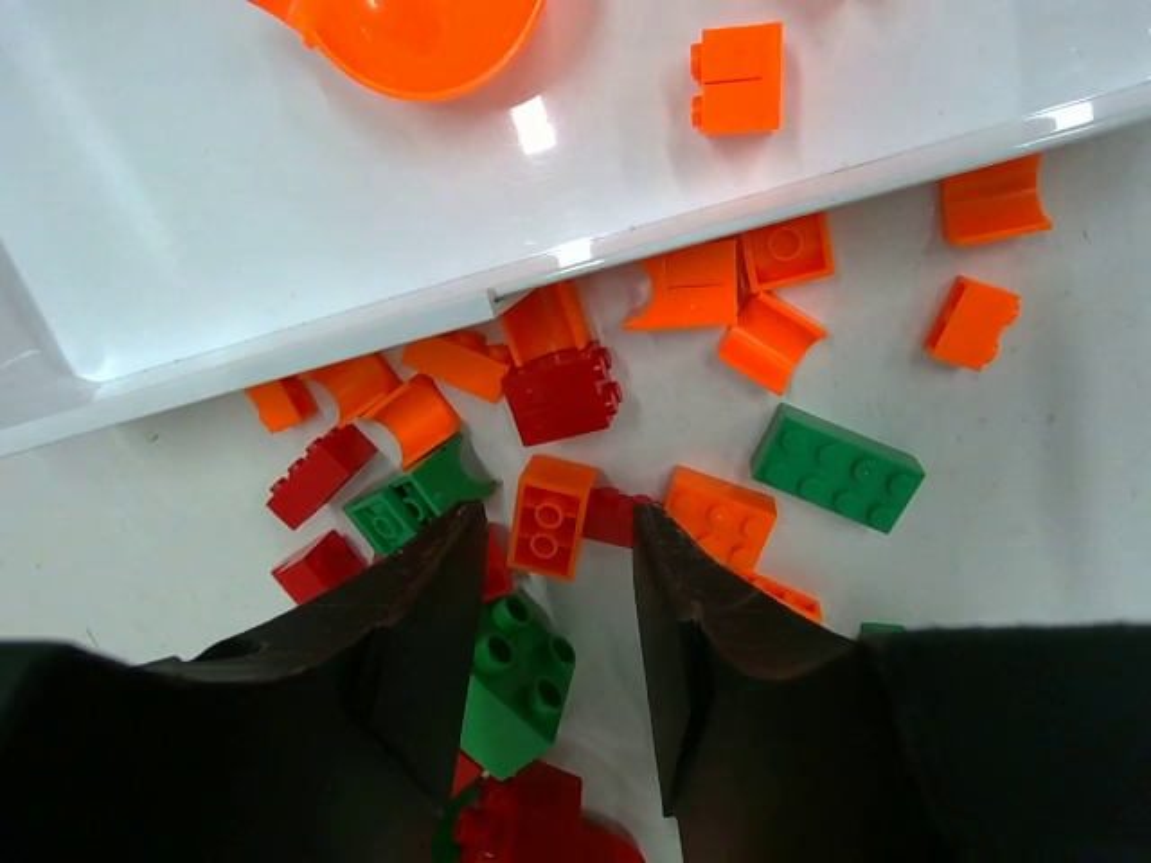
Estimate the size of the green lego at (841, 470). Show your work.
Real size ≈ 3.2 cm
Edge pixels: (763, 439), (908, 498)
Apparent size = √((908 - 763)² + (498 - 439)²) = 157 px
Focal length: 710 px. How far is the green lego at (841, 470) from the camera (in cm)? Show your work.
Distance from the camera = focal length × real size / apparent size = 710 × 3.2 / 157 = 14.5 cm
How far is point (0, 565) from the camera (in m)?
0.212
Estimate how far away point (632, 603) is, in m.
0.178
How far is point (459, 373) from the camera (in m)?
0.156
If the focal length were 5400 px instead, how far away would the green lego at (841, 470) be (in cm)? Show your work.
Distance from the camera = focal length × real size / apparent size = 5400 × 3.2 / 157 = 110.1 cm
